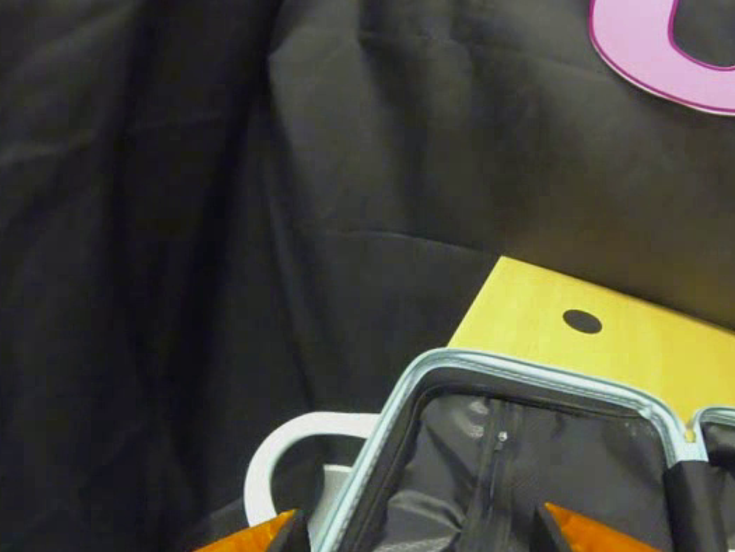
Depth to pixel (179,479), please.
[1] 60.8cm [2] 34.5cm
1
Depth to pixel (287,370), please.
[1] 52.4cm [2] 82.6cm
2
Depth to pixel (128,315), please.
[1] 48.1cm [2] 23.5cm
1
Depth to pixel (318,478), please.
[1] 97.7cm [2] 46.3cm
1
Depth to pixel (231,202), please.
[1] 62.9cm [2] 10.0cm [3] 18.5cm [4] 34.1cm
1
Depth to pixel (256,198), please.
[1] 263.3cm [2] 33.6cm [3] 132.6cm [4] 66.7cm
4
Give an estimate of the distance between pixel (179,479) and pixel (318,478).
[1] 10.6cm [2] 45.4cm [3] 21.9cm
2
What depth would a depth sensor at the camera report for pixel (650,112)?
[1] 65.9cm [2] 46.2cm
2
